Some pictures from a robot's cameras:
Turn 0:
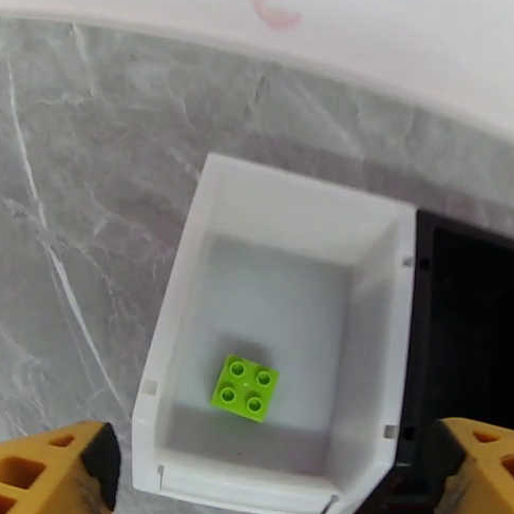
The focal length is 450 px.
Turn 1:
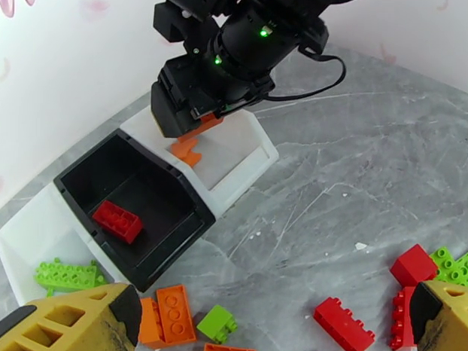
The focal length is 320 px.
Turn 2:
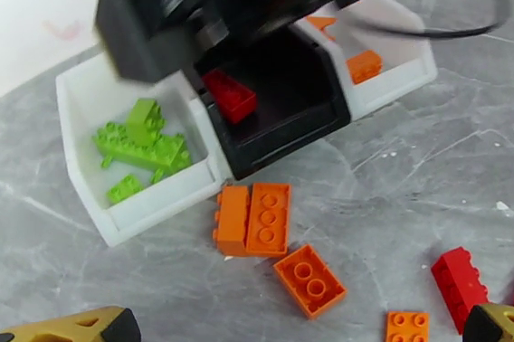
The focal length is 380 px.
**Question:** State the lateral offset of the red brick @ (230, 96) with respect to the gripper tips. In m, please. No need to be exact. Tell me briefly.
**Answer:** Approximately 0.07 meters left.

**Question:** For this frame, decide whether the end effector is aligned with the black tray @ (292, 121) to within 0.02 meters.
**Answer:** No.

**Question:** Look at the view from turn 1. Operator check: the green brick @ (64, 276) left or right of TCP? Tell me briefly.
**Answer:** Looks like left.

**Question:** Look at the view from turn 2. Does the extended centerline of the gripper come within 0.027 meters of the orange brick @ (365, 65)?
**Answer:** No.

